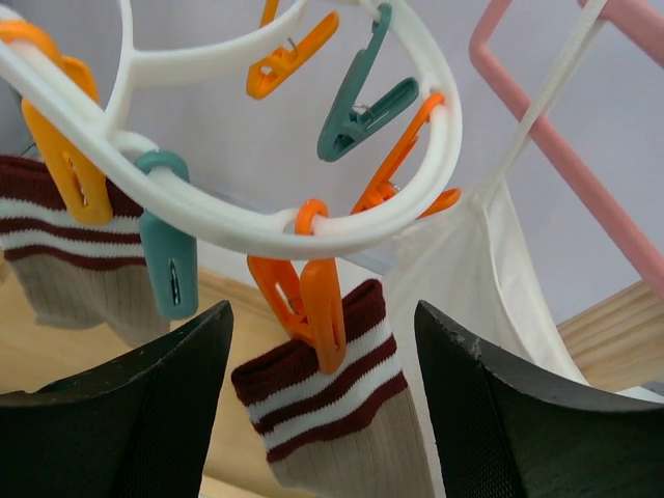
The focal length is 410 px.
Quick one: depth of the point at (231, 55)?
Answer:
around 116 millimetres
Along the viewing direction, how far away is the point at (219, 66)?
Answer:
around 115 millimetres
Give the depth of the point at (123, 405) relative to the camera.
Answer:
around 72 millimetres
Tell me the distance between the point at (0, 284) and the point at (531, 307).
Answer:
around 585 millimetres
Depth of the point at (0, 284) from the viewer?
Answer:
around 495 millimetres
Quick one: depth of the point at (63, 246)?
Answer:
around 158 millimetres
I want to know how far the point at (231, 55) is from the point at (513, 128).
Answer:
around 410 millimetres
